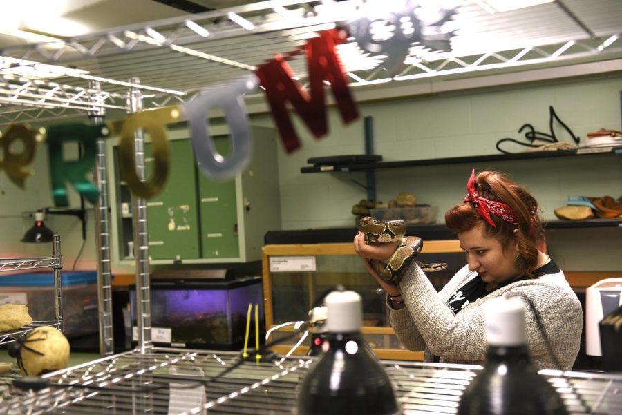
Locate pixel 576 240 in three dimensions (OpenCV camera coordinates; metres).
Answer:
(1.29, 0.16, 3.31)

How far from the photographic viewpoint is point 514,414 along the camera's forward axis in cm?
62

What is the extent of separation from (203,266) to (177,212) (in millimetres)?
477

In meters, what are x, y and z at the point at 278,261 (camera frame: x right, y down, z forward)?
(-0.16, 0.26, 3.33)

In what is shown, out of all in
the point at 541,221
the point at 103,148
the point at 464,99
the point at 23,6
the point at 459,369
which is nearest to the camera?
the point at 459,369

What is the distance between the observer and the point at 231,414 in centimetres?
89

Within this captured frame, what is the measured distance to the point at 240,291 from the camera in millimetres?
3582

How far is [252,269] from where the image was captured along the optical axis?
4133 mm

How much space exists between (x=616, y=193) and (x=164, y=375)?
108 inches

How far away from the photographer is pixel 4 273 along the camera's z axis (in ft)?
14.9

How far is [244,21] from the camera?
0.94 m

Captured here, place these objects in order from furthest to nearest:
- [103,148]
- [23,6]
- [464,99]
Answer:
[464,99] → [23,6] → [103,148]

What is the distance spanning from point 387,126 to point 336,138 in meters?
0.31

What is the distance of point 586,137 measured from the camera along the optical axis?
326cm

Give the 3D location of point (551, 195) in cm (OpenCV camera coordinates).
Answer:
(120, -6, 340)

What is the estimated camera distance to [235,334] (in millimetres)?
3541

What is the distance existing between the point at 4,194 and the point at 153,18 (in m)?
2.30

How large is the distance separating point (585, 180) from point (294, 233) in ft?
4.72

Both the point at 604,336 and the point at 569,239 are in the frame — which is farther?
the point at 569,239

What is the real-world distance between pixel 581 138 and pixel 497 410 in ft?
9.76

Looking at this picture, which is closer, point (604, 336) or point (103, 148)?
point (604, 336)

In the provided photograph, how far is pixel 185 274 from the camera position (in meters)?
3.60

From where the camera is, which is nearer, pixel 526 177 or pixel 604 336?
pixel 604 336
